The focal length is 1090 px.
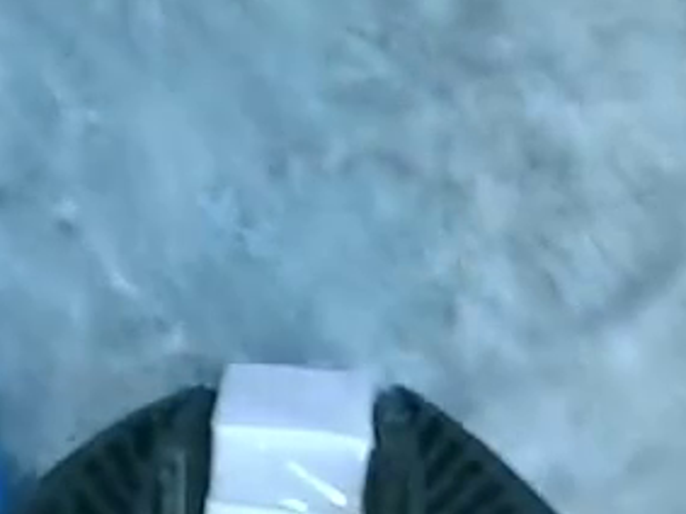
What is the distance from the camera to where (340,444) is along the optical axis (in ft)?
0.382

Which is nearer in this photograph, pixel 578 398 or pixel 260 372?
pixel 260 372

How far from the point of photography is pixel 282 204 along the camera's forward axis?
0.471 ft

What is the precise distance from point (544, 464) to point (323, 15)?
0.225ft

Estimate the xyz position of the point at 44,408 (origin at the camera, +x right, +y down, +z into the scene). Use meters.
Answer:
(-0.041, 0.021, 0.151)

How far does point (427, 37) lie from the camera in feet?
0.452

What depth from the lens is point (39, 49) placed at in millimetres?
138

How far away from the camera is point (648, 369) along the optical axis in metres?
0.149

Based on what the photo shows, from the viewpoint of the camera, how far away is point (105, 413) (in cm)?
15.1

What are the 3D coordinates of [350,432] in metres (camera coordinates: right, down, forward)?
(0.001, 0.019, 0.117)

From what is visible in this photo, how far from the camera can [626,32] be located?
5.43 inches

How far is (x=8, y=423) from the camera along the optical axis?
0.498ft

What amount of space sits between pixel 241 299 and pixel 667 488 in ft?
0.213

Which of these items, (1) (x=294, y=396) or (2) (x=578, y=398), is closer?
(1) (x=294, y=396)

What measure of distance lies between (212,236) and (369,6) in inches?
1.44

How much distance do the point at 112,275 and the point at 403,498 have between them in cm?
5.3

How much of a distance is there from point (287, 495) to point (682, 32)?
0.076m

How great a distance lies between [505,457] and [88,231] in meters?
0.065

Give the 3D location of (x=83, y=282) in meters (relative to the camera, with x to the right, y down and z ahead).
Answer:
(-0.035, 0.003, 0.147)

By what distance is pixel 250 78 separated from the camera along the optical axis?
0.139m
